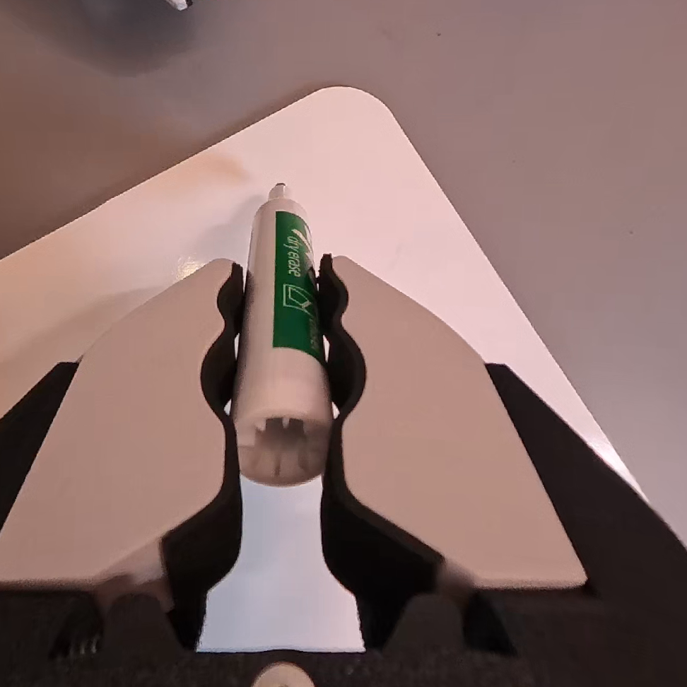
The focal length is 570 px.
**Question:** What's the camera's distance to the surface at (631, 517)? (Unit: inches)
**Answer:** Roughly 3.0 in

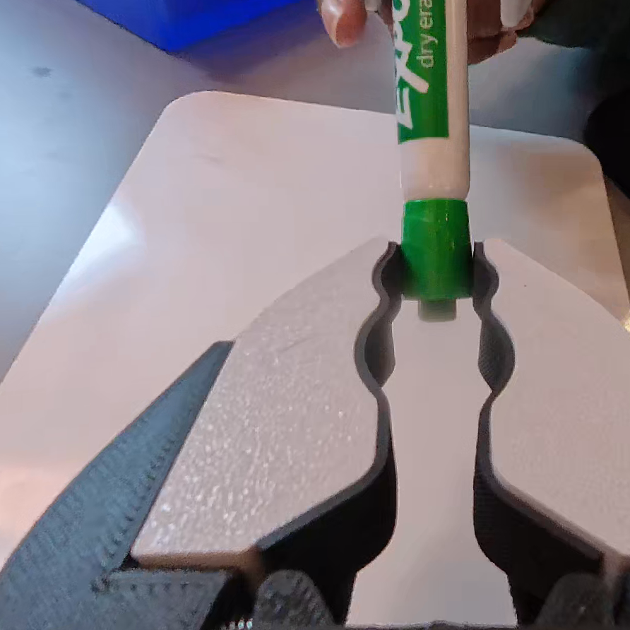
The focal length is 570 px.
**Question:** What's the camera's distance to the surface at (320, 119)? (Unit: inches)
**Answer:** Roughly 12.1 in

